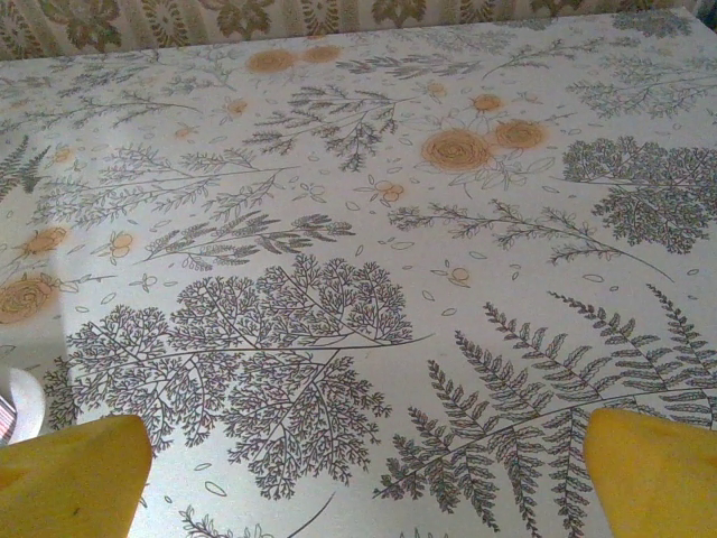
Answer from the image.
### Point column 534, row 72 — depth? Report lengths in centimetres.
It's 30.7cm away.

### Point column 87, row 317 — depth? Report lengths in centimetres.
It's 20.0cm away.

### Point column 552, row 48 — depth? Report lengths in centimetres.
It's 32.6cm away.

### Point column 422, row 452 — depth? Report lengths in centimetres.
It's 15.4cm away.

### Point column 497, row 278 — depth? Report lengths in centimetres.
It's 19.8cm away.

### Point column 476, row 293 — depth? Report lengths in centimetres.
It's 19.4cm away.

